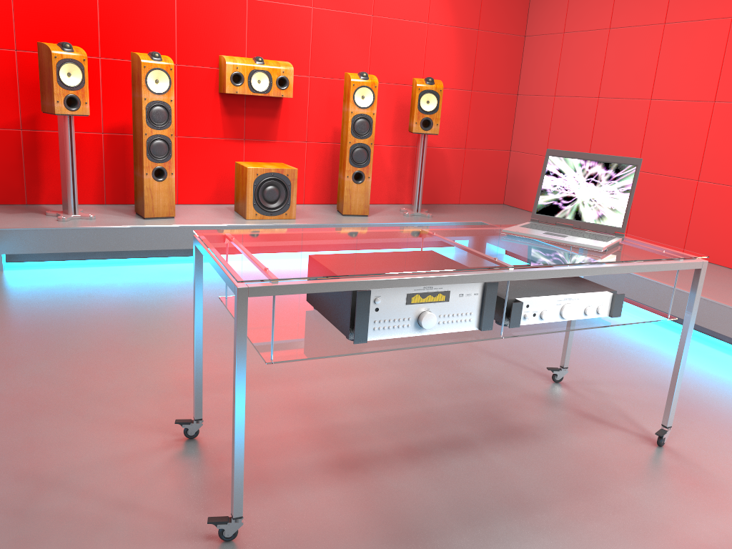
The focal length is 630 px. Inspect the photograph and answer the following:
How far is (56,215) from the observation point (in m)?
4.04

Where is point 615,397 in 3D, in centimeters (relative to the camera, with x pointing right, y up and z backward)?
(103, -50, -261)

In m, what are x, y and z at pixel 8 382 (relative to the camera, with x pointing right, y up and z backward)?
(-1.32, -0.40, -2.35)

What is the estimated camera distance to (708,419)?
2.47 meters

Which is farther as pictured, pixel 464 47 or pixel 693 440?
pixel 464 47

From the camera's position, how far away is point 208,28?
14.8ft

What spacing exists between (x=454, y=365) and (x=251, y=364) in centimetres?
88

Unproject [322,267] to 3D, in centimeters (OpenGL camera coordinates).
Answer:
(-11, 2, -158)

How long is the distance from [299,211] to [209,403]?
8.86 ft

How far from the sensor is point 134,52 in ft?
13.1

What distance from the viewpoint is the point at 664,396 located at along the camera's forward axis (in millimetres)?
2646

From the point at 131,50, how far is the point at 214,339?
2516 mm

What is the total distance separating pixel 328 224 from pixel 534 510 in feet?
9.57

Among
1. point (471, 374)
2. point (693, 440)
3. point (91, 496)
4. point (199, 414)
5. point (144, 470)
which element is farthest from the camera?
point (471, 374)

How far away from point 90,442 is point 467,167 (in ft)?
14.4

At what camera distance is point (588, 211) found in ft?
7.39

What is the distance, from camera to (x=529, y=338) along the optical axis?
3209 mm

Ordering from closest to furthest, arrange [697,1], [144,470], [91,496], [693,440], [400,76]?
[91,496] < [144,470] < [693,440] < [697,1] < [400,76]

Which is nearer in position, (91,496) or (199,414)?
(91,496)

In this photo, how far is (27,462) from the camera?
6.14ft

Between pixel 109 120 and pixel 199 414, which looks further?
pixel 109 120

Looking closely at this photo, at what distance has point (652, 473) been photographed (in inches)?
81.0

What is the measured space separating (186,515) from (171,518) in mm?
39
